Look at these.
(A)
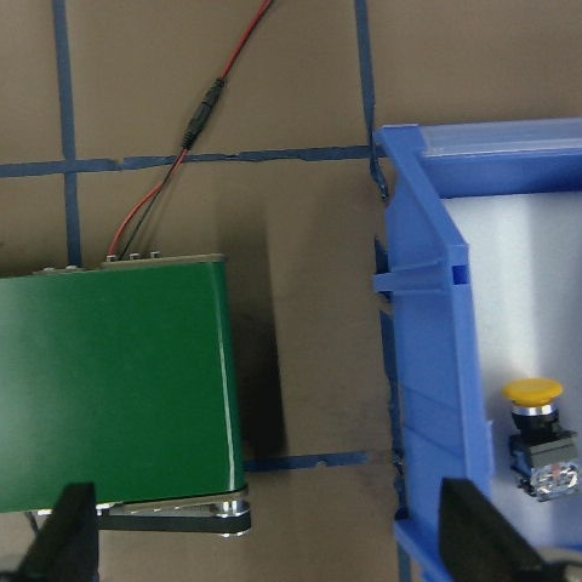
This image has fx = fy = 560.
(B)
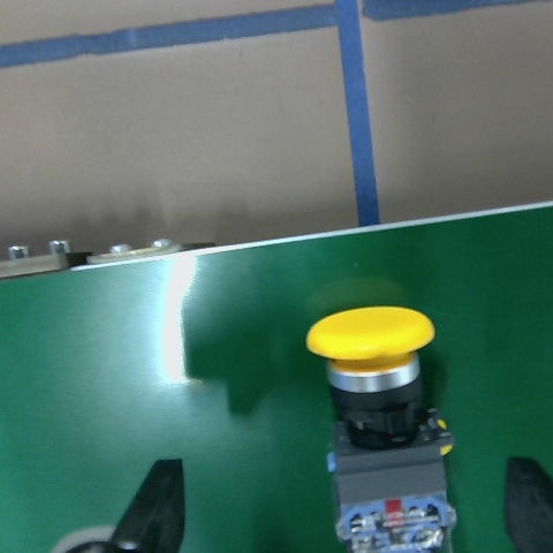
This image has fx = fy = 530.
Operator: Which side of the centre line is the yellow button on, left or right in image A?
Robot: right
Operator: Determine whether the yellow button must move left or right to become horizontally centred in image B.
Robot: left
